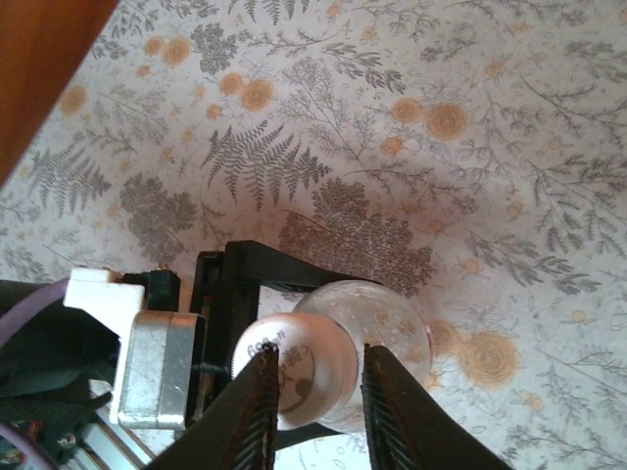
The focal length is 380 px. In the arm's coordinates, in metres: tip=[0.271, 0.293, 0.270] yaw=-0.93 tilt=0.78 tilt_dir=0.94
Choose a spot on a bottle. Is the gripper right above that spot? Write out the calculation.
Bottle: pixel (320, 338)
Where the gripper would land: (323, 366)
Gap right in the picture: about -0.002 m
Gap up in the picture: about 0.008 m
Picture right, in the arm's axes = (cos(yaw), sin(yaw)) = (cos(-0.93), sin(-0.93)) = (0.598, -0.802)
Picture up, in the arm's axes = (-sin(yaw), cos(yaw)) = (0.802, 0.598)
Move = gap right * picture right + gap up * picture up = -0.002 * (0.598, -0.802) + 0.008 * (0.802, 0.598) = (0.005, 0.006) m
Goal = tip + move = (0.271, 0.293) + (0.005, 0.006) = (0.276, 0.299) m
Distance to move = sqrt(0.005^2 + 0.006^2) = 0.008 m
Lined up (within 0.02 m)? 0.008 < 0.02, so yes
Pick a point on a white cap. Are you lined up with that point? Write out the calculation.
White cap: pixel (318, 362)
Where the gripper would land: (323, 366)
Gap right in the picture: about -0.002 m
Gap up in the picture: about 0.001 m
Picture right, in the arm's axes = (cos(yaw), sin(yaw)) = (cos(-0.93), sin(-0.93)) = (0.598, -0.802)
Picture up, in the arm's axes = (-sin(yaw), cos(yaw)) = (0.802, 0.598)
Move = gap right * picture right + gap up * picture up = -0.002 * (0.598, -0.802) + 0.001 * (0.802, 0.598) = (0.000, 0.002) m
Goal = tip + move = (0.271, 0.293) + (0.000, 0.002) = (0.271, 0.295) m
Distance to move = sqrt(0.000^2 + 0.002^2) = 0.002 m
Lined up (within 0.02 m)? 0.002 < 0.02, so yes
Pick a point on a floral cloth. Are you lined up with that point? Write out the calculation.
Floral cloth: pixel (425, 147)
Where the gripper would land: (323, 366)
Gap right in the picture: about 0.034 m
Gap up in the picture: about 0.186 m
Picture right, in the arm's axes = (cos(yaw), sin(yaw)) = (cos(-0.93), sin(-0.93)) = (0.598, -0.802)
Picture up, in the arm's axes = (-sin(yaw), cos(yaw)) = (0.802, 0.598)
Move = gap right * picture right + gap up * picture up = 0.034 * (0.598, -0.802) + 0.186 * (0.802, 0.598) = (0.170, 0.084) m
Goal = tip + move = (0.271, 0.293) + (0.170, 0.084) = (0.441, 0.377) m
Distance to move = sqrt(0.170^2 + 0.084^2) = 0.190 m
Lined up (within 0.02 m)? 0.190 >= 0.02, so no
